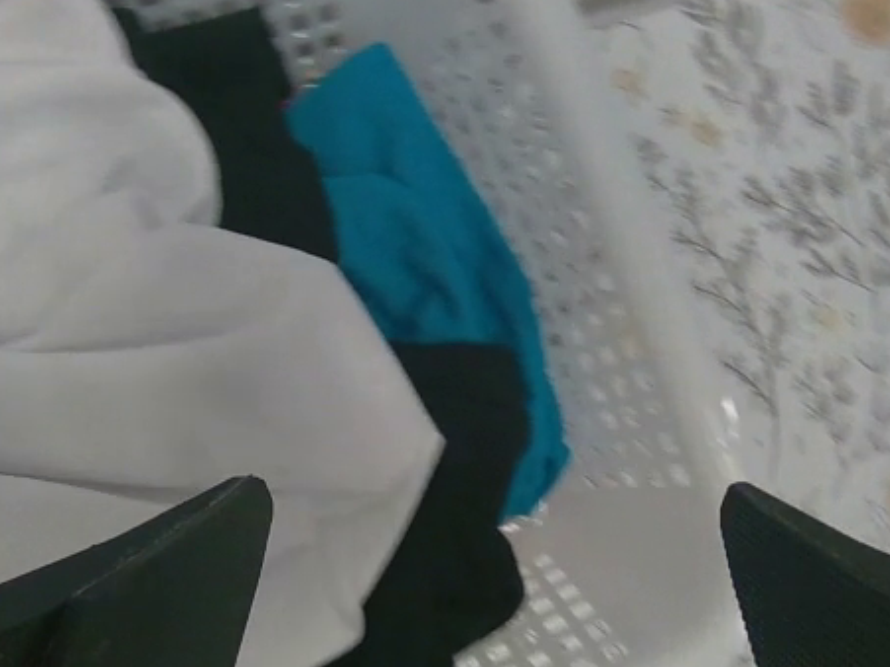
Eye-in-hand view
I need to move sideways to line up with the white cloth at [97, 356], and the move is 9.2 centimetres left.
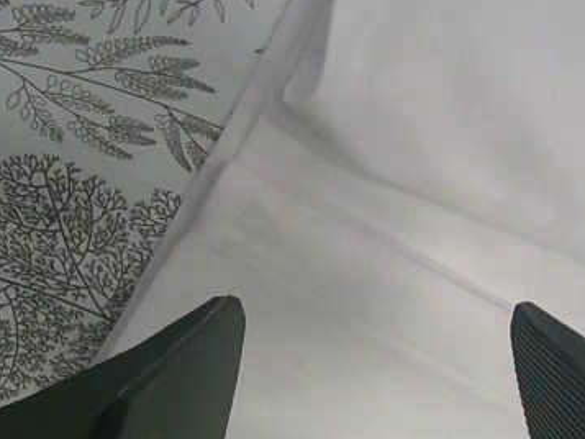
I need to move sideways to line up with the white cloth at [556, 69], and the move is 5.4 centimetres right.
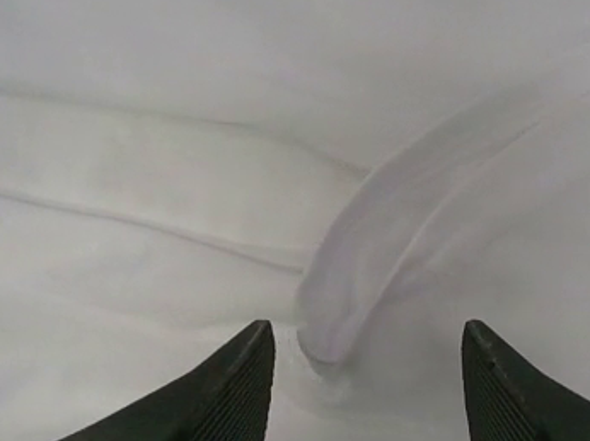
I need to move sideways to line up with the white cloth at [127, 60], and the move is 7.6 centimetres left.
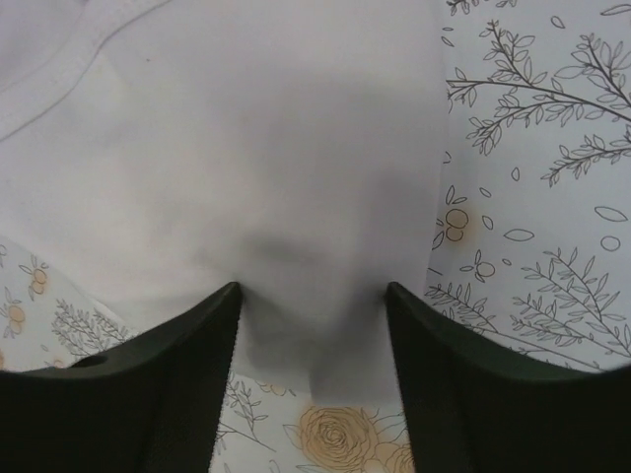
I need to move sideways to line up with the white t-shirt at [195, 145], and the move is 4.8 centimetres left.
